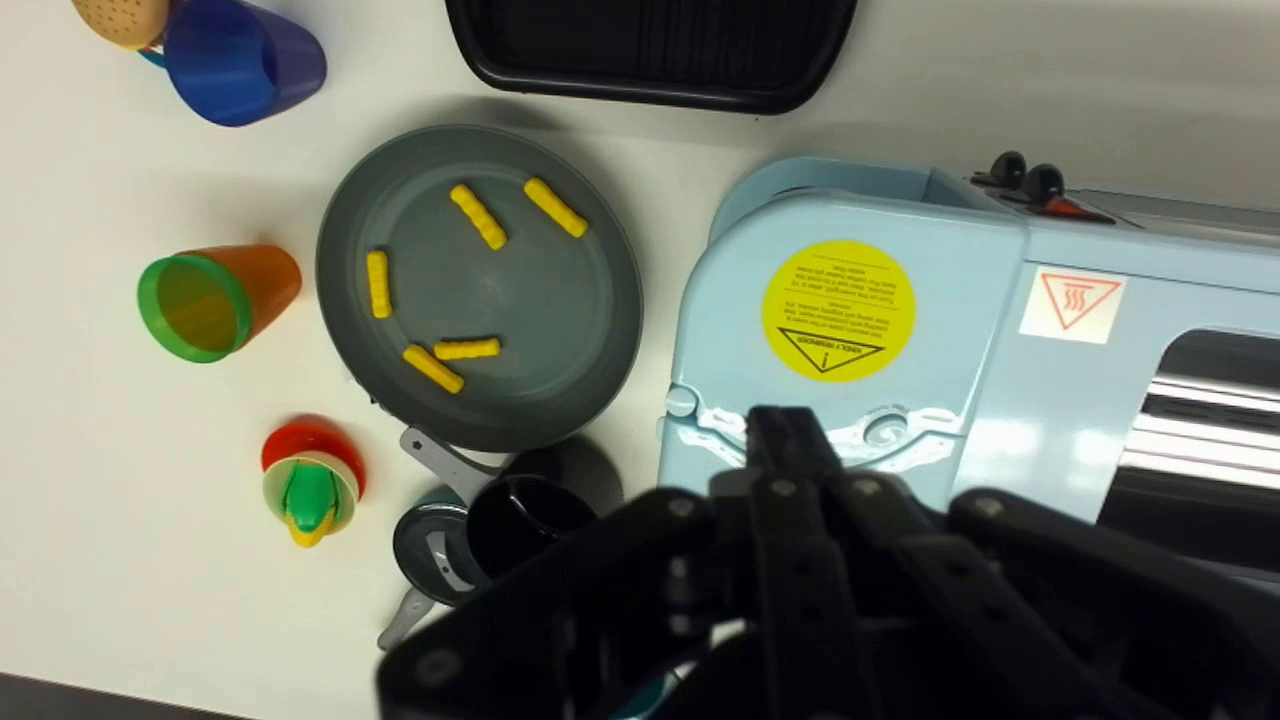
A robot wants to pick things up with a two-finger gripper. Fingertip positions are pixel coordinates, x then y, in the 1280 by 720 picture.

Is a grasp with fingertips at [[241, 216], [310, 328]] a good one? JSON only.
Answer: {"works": false, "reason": "misses"}

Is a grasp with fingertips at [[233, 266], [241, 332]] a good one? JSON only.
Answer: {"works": false, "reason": "too_narrow"}

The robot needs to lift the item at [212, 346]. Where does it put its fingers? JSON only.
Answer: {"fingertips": [[183, 242], [249, 352]]}

